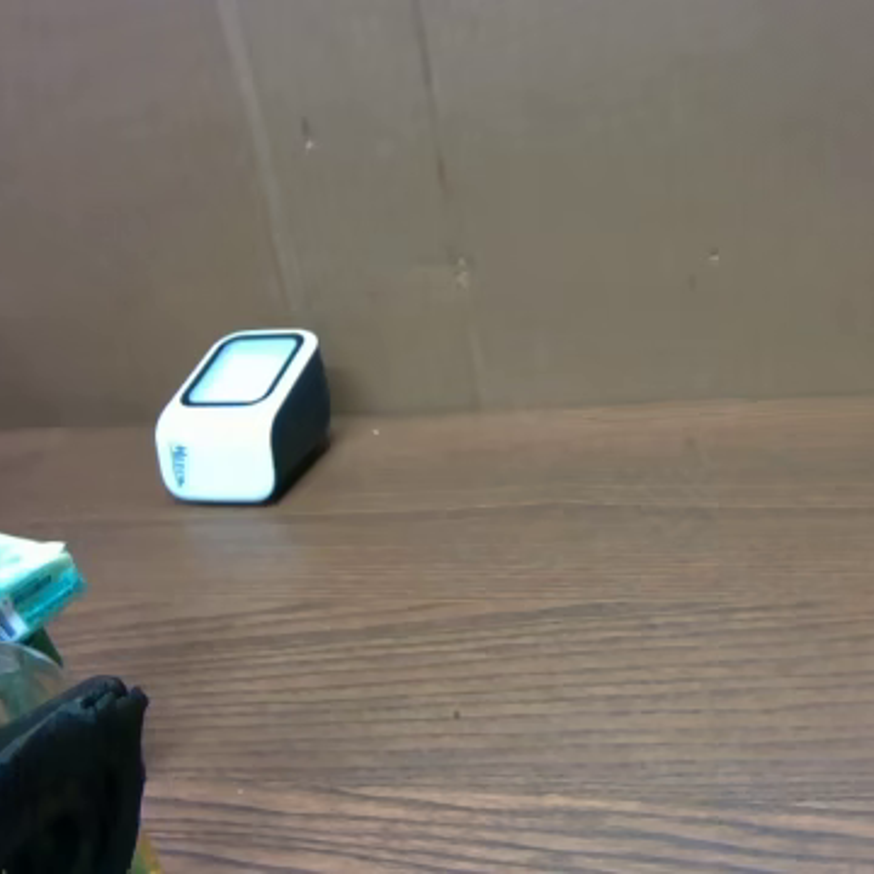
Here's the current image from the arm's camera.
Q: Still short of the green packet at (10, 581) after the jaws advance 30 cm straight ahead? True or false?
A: False
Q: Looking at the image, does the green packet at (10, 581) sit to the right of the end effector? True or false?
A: False
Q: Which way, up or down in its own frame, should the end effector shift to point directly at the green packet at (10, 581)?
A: Down
